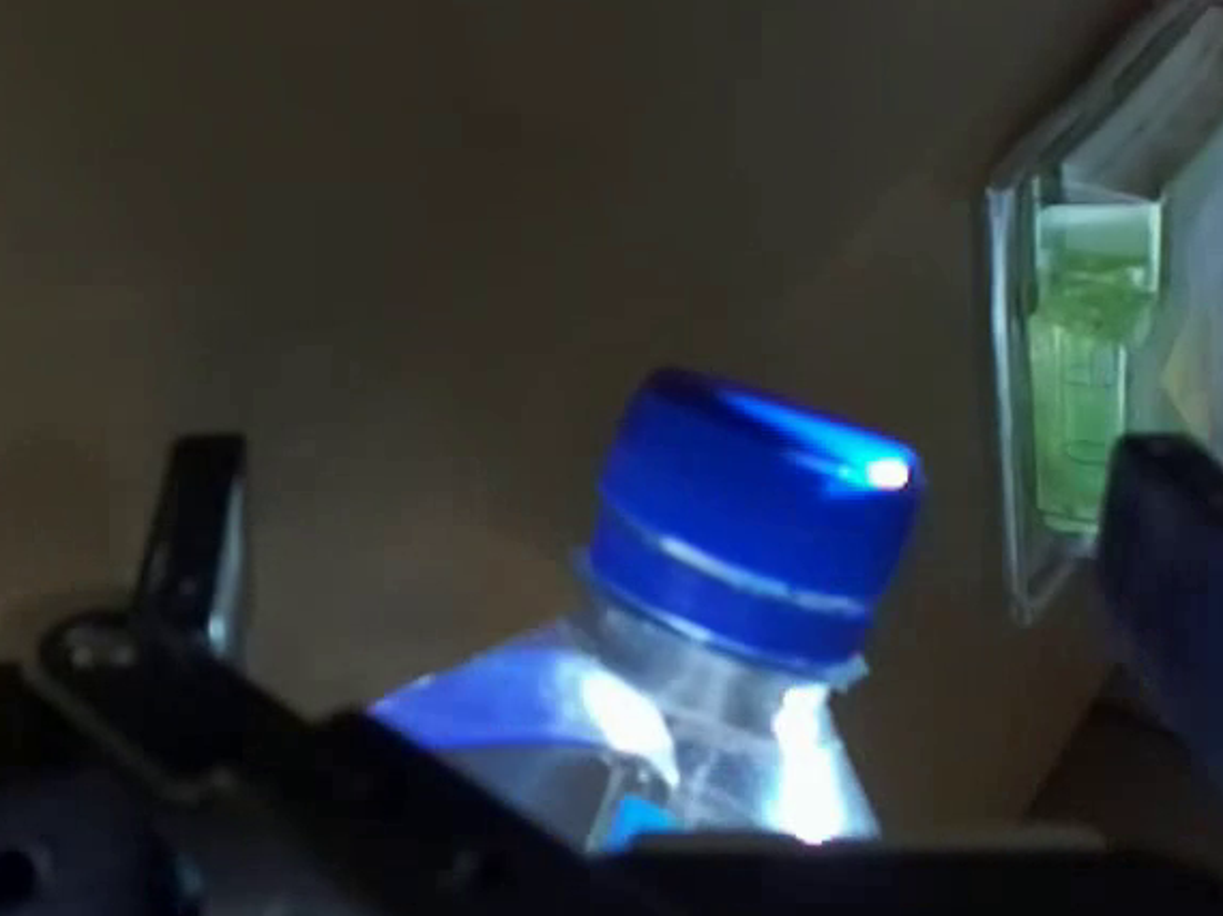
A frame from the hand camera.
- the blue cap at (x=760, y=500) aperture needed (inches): 1.2
